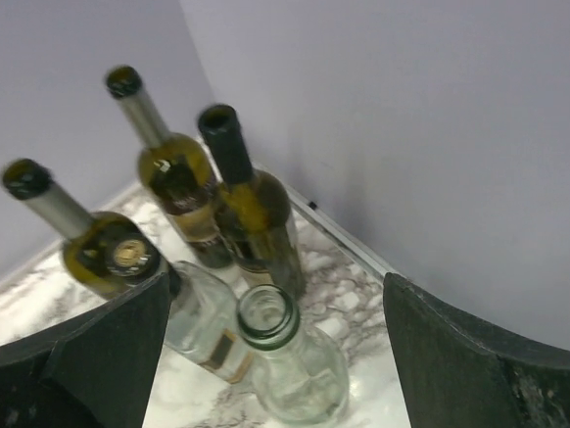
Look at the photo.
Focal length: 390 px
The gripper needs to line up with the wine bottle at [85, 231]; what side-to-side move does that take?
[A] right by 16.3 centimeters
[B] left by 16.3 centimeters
B
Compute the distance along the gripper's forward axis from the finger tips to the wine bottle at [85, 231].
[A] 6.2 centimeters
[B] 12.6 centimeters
B
